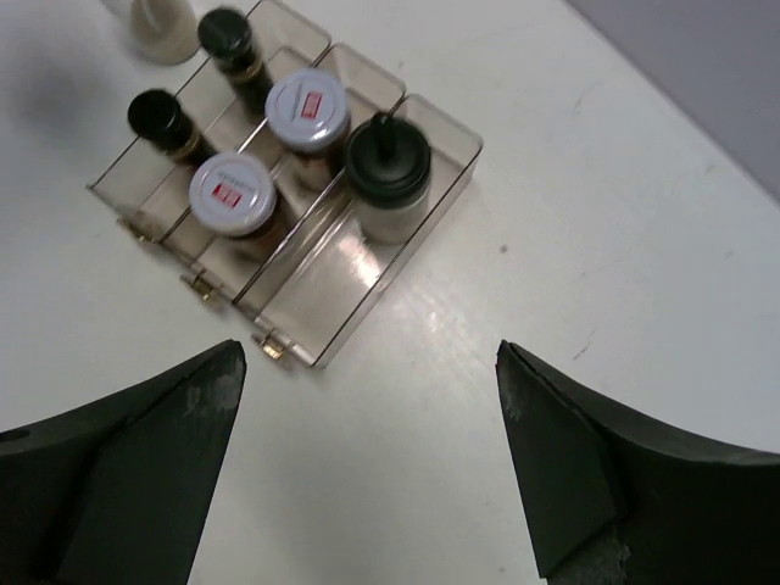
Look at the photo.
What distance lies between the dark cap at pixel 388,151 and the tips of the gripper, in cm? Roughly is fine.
It's 20 centimeters.
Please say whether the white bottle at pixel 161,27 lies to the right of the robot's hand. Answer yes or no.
no
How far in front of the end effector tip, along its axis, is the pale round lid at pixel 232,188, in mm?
Roughly 197 millimeters ahead of the tips.
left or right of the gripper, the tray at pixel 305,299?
left
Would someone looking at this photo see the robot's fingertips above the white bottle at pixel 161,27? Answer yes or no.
No.
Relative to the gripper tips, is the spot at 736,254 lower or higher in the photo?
In the photo, the spot at 736,254 appears higher than the gripper tips.
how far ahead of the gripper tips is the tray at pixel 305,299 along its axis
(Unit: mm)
188 millimeters more.
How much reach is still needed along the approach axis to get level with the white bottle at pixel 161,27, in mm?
378 millimeters in the pointing direction.
